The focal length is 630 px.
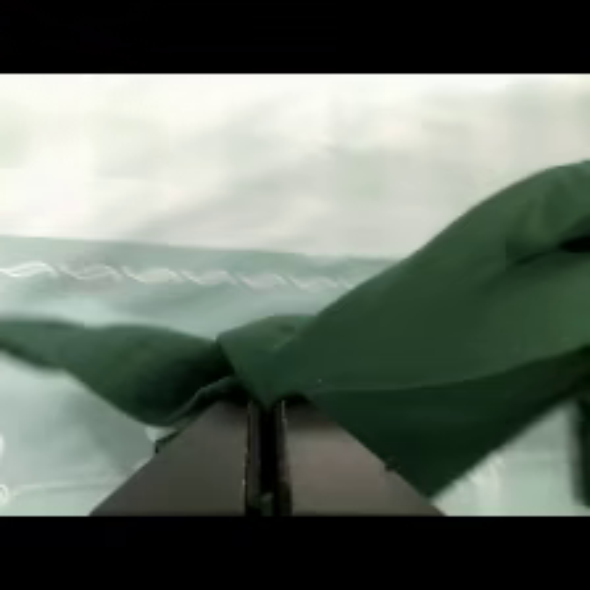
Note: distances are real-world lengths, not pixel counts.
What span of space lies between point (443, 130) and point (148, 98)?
0.716 feet

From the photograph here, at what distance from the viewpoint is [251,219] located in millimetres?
398

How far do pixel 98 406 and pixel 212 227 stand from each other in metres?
0.12

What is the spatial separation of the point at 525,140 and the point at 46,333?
15.16 inches

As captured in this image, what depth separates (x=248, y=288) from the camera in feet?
1.27

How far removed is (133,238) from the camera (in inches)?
14.48

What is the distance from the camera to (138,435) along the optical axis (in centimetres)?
34.7

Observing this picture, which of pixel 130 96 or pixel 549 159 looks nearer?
pixel 130 96

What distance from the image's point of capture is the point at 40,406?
33.3 centimetres

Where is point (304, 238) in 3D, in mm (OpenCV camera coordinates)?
(19, -43, 409)

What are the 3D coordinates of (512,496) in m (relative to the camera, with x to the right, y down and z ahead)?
(0.160, 0.129, 0.425)

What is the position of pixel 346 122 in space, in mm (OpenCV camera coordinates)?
(50, -127, 438)

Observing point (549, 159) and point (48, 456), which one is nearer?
point (48, 456)

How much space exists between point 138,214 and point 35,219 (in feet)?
0.19

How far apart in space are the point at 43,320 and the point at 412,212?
0.837 feet

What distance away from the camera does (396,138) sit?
45.2 cm

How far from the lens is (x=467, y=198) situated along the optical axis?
0.47m

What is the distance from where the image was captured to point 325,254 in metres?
0.41

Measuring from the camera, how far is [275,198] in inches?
16.01

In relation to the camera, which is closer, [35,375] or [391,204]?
[35,375]

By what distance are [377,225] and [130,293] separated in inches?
6.89
